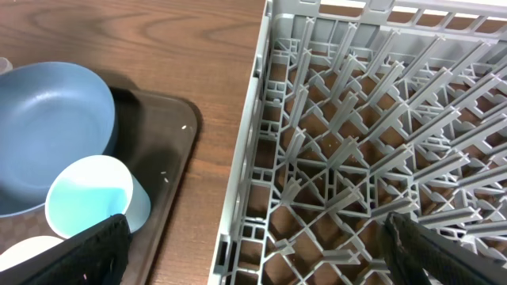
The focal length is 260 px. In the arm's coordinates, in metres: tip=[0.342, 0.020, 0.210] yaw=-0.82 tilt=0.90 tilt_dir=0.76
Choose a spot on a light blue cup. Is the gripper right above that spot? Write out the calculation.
Light blue cup: pixel (96, 192)
Going straight down, the gripper lands at: (251, 259)
Gap right in the picture: about -0.164 m
Gap up in the picture: about 0.060 m
Picture right, in the arm's axes = (cos(yaw), sin(yaw)) = (cos(-0.82), sin(-0.82)) = (0.682, -0.731)
Picture up, in the arm's axes = (-sin(yaw), cos(yaw)) = (0.731, 0.682)
Move = gap right * picture right + gap up * picture up = -0.164 * (0.682, -0.731) + 0.060 * (0.731, 0.682) = (-0.068, 0.161) m
Target = tip + move = (0.342, 0.020) + (-0.068, 0.161) = (0.274, 0.181) m
Distance to move = sqrt((-0.068)^2 + 0.161^2) = 0.175 m
Lined up (within 0.02 m)? 0.175 >= 0.02, so no
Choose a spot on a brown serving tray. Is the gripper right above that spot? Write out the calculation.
Brown serving tray: pixel (157, 118)
Going straight down, the gripper lands at: (251, 259)
Gap right in the picture: about -0.135 m
Gap up in the picture: about 0.181 m
Picture right, in the arm's axes = (cos(yaw), sin(yaw)) = (cos(-0.82), sin(-0.82)) = (0.682, -0.731)
Picture up, in the arm's axes = (-sin(yaw), cos(yaw)) = (0.731, 0.682)
Move = gap right * picture right + gap up * picture up = -0.135 * (0.682, -0.731) + 0.181 * (0.731, 0.682) = (0.040, 0.222) m
Target = tip + move = (0.342, 0.020) + (0.040, 0.222) = (0.382, 0.242) m
Distance to move = sqrt(0.040^2 + 0.222^2) = 0.226 m
Lined up (within 0.02 m)? 0.226 >= 0.02, so no
